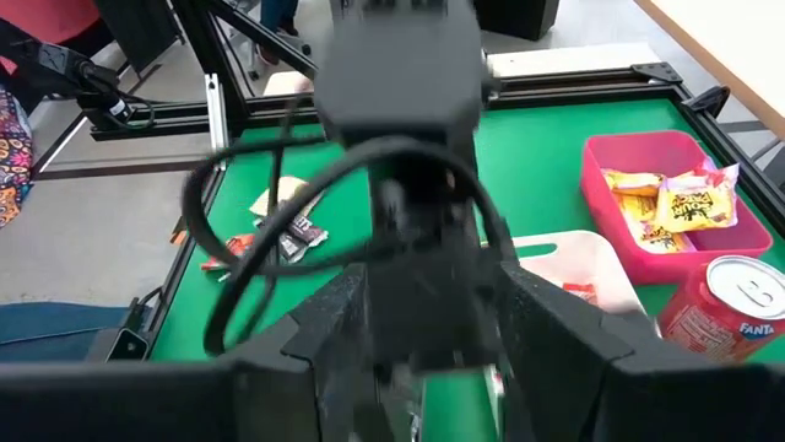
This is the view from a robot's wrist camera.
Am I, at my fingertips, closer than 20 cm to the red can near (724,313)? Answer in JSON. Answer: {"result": false}
